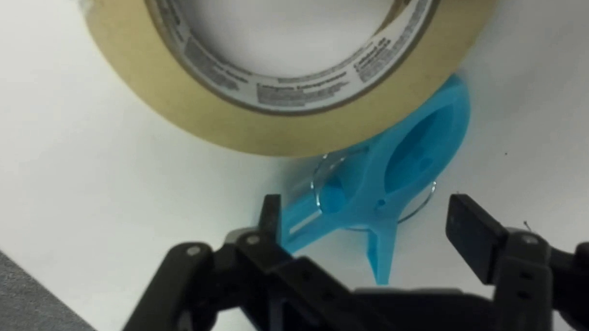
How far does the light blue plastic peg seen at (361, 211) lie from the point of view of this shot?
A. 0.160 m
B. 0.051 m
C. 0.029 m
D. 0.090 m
A
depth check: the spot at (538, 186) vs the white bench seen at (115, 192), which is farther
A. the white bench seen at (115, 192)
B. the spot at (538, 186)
B
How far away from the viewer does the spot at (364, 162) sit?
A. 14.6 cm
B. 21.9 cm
A
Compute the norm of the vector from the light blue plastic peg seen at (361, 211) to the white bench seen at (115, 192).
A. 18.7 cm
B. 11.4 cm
B
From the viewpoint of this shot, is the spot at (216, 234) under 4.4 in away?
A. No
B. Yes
A
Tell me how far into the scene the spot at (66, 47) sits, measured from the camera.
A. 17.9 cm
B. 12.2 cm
B
